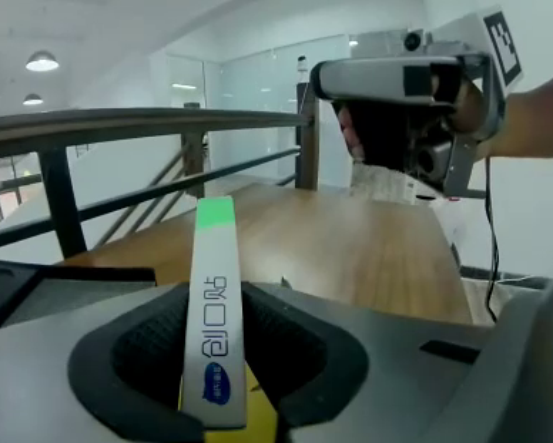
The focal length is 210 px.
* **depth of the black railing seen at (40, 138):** 21.4 centimeters
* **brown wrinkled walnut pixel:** Not in this picture
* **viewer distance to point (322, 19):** 295.8 centimeters
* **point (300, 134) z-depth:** 142.6 centimeters
